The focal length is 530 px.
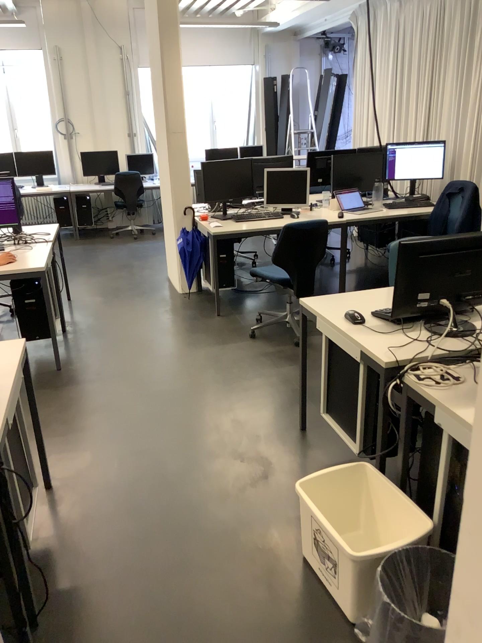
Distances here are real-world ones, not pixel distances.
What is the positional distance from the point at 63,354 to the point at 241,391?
1.45m

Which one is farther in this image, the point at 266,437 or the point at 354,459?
the point at 266,437

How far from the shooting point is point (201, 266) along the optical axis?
482 cm

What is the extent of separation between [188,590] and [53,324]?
7.75 ft

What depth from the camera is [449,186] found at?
4.65m

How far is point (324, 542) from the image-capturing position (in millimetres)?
1789

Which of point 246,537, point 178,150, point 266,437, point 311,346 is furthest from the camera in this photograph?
point 178,150

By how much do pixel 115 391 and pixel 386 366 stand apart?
1.92 meters

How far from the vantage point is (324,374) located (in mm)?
2535

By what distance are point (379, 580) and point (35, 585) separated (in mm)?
1160

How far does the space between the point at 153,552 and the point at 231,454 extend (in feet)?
2.33

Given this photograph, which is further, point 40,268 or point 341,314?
point 40,268

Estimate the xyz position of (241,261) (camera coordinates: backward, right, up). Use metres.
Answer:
(-4.36, 0.01, 0.44)

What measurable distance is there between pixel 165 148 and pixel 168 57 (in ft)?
2.45

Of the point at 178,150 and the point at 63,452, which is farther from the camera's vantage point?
the point at 178,150

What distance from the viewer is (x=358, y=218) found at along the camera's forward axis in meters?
4.41

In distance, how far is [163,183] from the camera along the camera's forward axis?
495 centimetres

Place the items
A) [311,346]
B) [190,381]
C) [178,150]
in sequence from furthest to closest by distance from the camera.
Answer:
[178,150] > [190,381] > [311,346]

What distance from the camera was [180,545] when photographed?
81.5 inches

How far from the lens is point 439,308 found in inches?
88.3

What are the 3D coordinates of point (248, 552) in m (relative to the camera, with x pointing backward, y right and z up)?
(-2.02, 0.03, -0.90)

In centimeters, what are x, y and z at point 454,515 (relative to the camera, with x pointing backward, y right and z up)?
(-178, 72, -67)

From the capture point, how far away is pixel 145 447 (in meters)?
2.73
